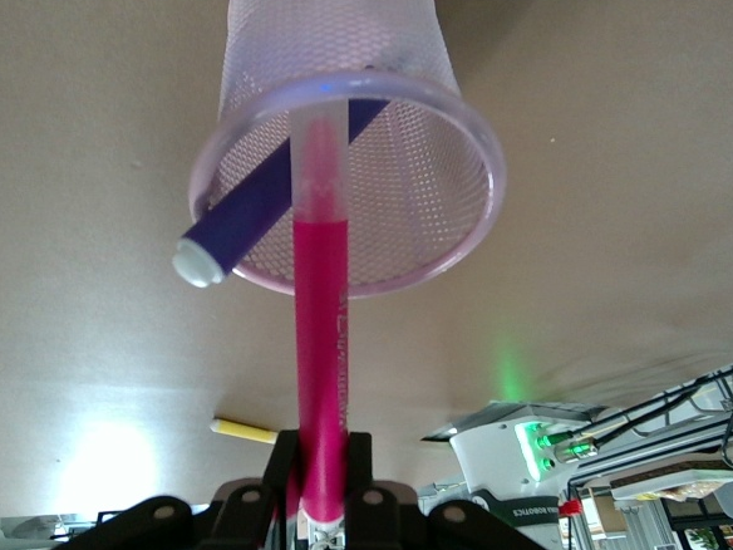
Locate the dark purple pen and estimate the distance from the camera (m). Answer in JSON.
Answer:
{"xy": [250, 212], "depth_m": 0.121}

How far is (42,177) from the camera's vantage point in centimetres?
23.7

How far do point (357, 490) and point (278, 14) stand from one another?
4.50 inches

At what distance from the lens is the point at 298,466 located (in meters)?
0.145

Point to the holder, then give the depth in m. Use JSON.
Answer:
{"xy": [419, 170], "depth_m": 0.159}

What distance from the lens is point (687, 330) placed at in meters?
0.492

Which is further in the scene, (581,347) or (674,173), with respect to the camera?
(581,347)

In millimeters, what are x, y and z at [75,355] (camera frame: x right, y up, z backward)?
(-244, -68, -400)

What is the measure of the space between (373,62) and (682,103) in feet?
0.702

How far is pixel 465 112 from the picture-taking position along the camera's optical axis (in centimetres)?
11.1

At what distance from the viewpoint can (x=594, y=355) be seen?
524mm

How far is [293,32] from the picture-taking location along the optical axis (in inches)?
4.12

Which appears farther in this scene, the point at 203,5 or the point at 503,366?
the point at 503,366

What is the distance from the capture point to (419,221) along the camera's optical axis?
158mm

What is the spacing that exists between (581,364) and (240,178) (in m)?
0.515

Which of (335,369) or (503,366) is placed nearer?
(335,369)

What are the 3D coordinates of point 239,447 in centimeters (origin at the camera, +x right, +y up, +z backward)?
(-18.3, -24.8, -68.7)

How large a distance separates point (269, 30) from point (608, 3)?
15.4 centimetres

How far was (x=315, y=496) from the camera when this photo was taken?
13.4 cm

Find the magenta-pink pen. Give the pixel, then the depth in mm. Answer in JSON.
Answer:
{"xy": [321, 359], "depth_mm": 119}
